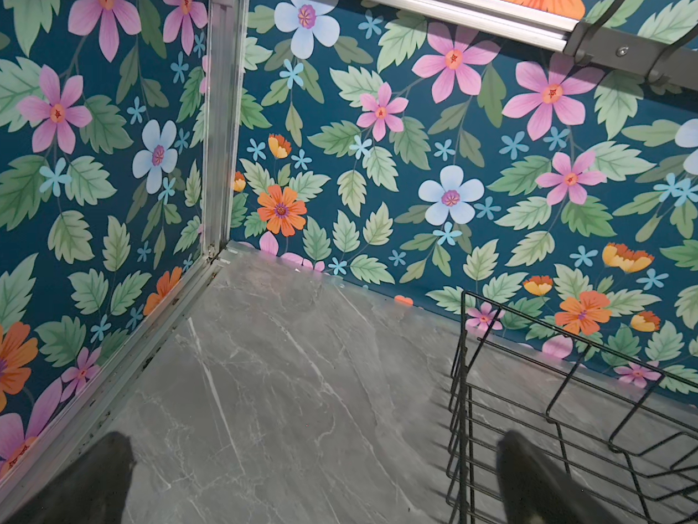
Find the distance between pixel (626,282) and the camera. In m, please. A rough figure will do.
Approximately 0.57 meters.

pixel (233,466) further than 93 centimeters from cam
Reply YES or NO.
NO.

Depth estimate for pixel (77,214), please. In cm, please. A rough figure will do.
34 centimeters from the camera.

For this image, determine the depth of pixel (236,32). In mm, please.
Its depth is about 472 millimeters.

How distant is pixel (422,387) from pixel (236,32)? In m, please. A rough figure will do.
Roughly 0.51 meters in a straight line.

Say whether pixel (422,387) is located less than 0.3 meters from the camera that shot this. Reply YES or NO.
NO.

